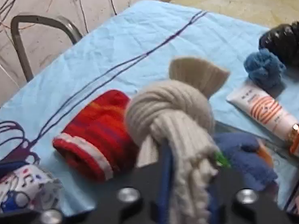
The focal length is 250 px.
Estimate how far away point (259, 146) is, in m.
0.14
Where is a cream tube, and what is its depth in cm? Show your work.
Pixel: (262, 109)
Edge pixels: (256, 123), (274, 99)
Size in pixels = √((274 − 256)² + (123 − 99)²) = 30 px
Real size ≈ 2.4 cm
Depth = focal length × real size ÷ size in pixels = 250 × 2.4 ÷ 30 = 20.0 cm
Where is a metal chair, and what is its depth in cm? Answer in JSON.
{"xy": [17, 40], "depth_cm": 52.9}
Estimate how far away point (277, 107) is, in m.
0.19
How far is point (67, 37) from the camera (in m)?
1.10
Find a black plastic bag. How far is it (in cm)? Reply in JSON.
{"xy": [294, 44], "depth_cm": 22.0}
